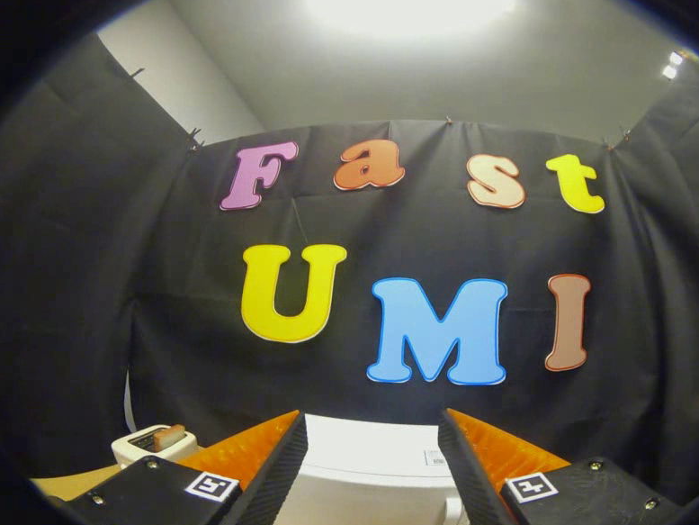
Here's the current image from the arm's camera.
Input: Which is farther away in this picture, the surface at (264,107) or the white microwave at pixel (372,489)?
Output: the surface at (264,107)
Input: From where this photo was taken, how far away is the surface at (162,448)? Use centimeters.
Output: 37.6 centimetres
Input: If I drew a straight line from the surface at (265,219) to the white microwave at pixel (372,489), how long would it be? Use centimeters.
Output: 82.3 centimetres
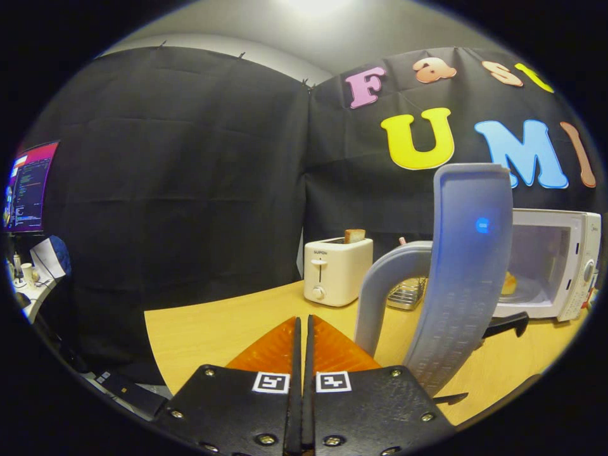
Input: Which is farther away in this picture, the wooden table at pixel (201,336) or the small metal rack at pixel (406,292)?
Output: the small metal rack
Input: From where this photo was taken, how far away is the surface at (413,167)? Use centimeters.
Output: 66.0 centimetres
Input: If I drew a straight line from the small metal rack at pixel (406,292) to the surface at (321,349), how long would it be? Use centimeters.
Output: 40.0 centimetres
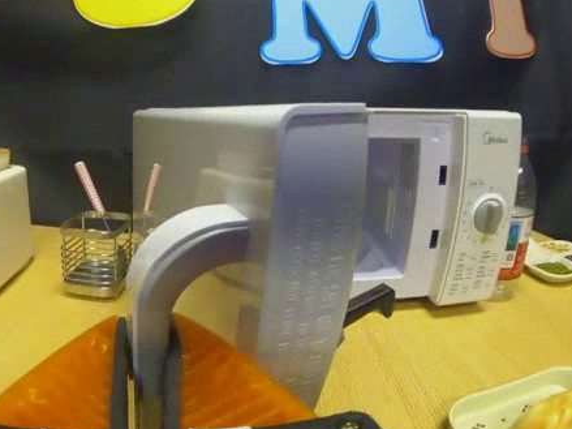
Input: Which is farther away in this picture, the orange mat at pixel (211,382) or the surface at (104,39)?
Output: the surface at (104,39)
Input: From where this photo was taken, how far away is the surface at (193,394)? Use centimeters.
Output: 9.8 centimetres
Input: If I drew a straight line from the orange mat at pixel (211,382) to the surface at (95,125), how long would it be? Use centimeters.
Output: 75.1 centimetres
